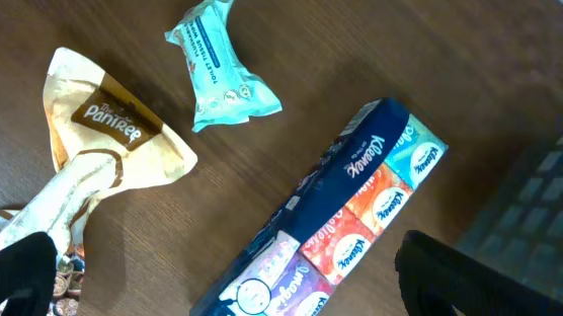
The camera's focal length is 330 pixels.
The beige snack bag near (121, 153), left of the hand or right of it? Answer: Left
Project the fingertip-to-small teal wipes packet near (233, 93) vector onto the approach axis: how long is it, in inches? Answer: About 7.8 inches
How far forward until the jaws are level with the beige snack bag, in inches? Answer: About 6.5 inches
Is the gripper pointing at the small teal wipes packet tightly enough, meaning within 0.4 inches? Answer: No
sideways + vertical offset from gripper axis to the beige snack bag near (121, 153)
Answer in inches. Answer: Left 3.8 inches, down 2.4 inches
